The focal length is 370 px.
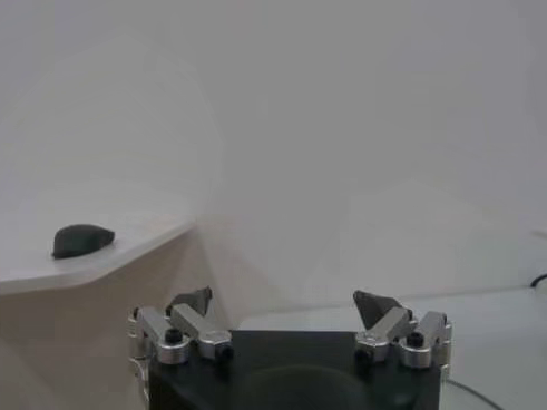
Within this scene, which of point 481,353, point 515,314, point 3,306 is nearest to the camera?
point 481,353

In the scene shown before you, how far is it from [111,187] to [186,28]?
33.6cm

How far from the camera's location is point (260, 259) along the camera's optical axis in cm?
72.2

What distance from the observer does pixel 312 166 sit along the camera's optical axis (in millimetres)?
683

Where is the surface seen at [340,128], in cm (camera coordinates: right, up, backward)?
(12.1, 13.8, -66.6)

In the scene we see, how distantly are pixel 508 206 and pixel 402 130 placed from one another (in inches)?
9.30

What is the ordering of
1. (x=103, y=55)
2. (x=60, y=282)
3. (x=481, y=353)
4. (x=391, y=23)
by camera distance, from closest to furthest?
1. (x=60, y=282)
2. (x=481, y=353)
3. (x=391, y=23)
4. (x=103, y=55)

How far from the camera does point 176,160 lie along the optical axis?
0.706m

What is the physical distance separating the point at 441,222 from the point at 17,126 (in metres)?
0.846

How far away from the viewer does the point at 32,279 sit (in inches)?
15.89

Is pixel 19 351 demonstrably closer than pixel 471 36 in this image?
No

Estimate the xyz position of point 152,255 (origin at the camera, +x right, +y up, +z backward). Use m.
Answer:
(-0.248, -0.103, -0.744)

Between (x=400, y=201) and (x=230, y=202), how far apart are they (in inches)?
12.58

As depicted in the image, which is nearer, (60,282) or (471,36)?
(60,282)

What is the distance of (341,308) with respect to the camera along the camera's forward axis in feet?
2.313

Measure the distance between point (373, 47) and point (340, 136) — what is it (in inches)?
6.38

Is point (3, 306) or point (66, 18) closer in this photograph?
point (66, 18)

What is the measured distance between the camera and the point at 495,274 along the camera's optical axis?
681 mm

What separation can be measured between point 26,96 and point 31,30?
123 mm

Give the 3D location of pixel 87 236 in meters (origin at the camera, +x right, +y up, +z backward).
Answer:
(-0.267, -0.045, -0.521)

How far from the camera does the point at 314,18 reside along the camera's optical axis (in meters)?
0.639

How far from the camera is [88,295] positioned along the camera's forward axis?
2.541ft

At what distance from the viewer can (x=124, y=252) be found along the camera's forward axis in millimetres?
489
